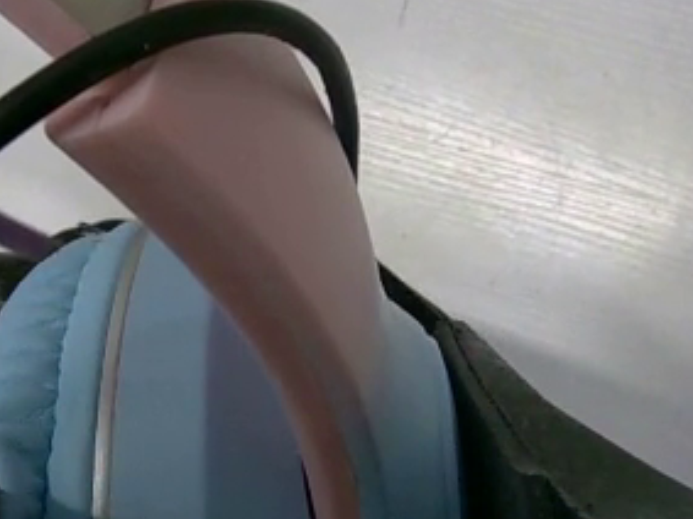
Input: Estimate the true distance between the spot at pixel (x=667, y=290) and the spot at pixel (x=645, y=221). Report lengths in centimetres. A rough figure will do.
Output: 3 centimetres
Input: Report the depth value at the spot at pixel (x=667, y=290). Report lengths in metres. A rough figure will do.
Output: 0.46 metres
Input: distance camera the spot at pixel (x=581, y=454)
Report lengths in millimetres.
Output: 93 millimetres
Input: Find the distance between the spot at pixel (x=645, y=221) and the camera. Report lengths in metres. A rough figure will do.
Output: 0.46 metres
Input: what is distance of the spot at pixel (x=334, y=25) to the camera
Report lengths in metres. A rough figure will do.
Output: 0.54 metres
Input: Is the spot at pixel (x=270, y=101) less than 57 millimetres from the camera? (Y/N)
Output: N
